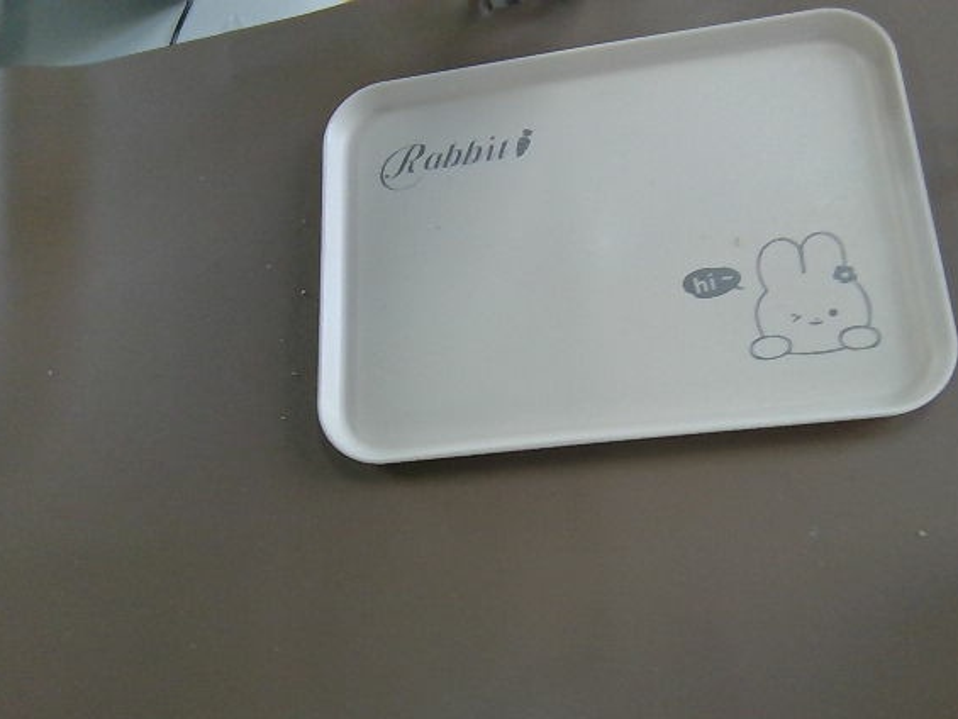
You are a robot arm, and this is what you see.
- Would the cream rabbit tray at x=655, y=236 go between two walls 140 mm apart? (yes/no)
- no
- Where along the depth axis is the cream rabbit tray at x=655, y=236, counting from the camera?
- about 407 mm
